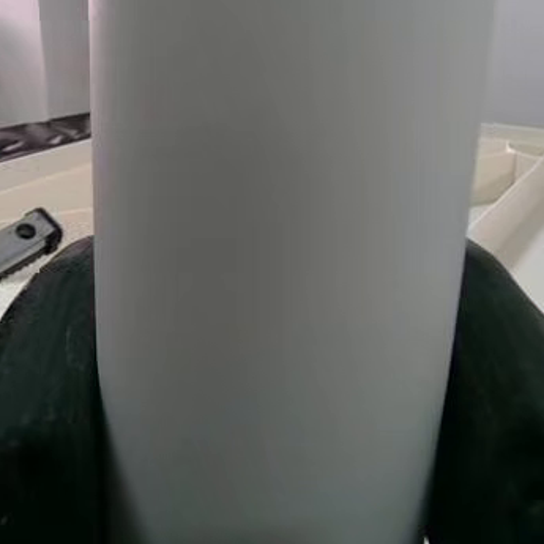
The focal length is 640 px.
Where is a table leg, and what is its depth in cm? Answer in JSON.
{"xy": [301, 199], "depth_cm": 5.6}
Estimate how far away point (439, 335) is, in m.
0.061
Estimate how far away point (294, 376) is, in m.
0.056
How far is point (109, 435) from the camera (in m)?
0.063
